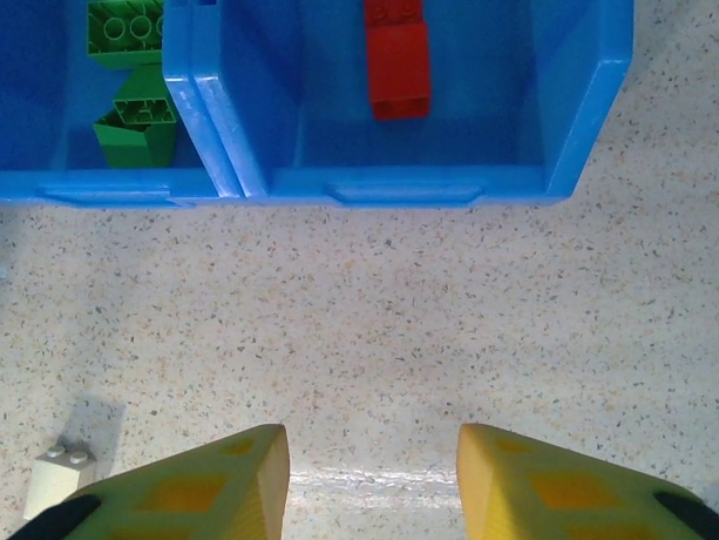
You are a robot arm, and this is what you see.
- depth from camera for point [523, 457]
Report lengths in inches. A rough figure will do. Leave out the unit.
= 3
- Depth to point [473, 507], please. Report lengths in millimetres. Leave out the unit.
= 82
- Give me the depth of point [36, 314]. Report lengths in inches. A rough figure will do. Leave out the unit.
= 12
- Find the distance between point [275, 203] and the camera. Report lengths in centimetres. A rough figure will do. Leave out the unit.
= 24
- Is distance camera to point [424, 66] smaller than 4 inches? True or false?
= False.
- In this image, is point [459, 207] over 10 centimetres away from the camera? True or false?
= True.
